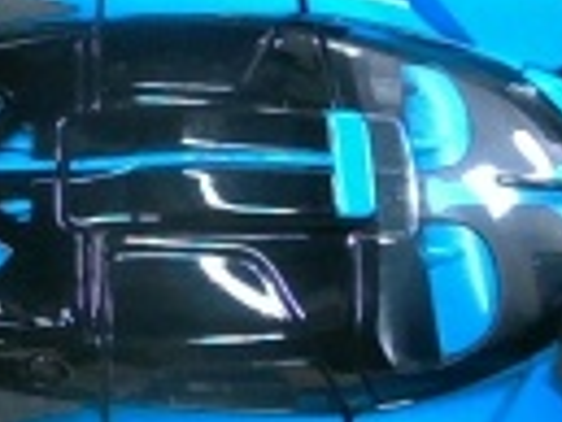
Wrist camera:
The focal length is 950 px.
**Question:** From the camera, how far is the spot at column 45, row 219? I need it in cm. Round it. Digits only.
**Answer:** 9

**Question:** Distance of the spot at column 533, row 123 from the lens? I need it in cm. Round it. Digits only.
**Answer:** 12

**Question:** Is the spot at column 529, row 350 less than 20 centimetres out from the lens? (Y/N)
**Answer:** Y

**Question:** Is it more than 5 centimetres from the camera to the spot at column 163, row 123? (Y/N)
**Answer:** Y

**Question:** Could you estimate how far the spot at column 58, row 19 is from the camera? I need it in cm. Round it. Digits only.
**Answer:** 11

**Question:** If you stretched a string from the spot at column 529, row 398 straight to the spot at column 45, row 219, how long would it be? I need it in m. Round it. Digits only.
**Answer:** 0.05

